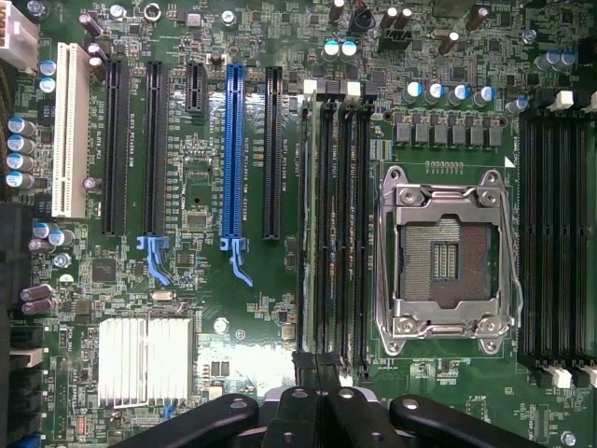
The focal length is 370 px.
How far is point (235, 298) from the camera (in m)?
0.20
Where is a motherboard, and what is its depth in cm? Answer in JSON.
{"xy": [249, 184], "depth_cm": 20.0}
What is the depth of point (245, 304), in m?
0.20
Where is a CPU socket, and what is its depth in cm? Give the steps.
Pixel: (444, 249)
Opposite edges: (448, 186), (448, 338)
Size in the image = 338 − 186 = 152 px
Physical size ≈ 8.4 cm
Depth = focal length × physical size / size in the image = 370 × 8.4 / 152 = 20.4 cm
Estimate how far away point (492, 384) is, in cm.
20.6
